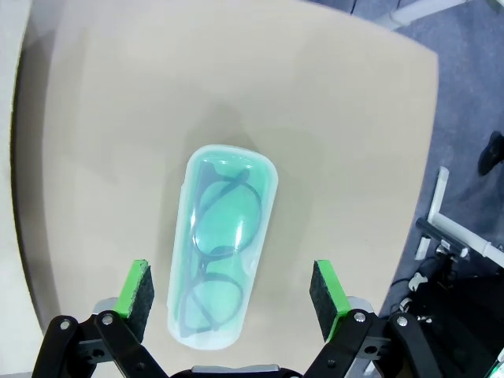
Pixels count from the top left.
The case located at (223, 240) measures 6 cm across.
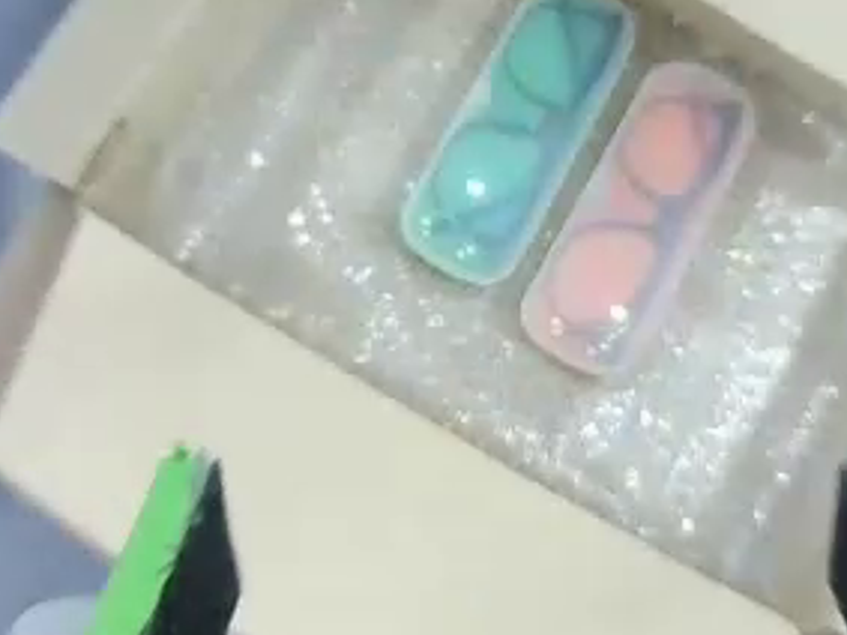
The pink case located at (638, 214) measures 6 cm across.
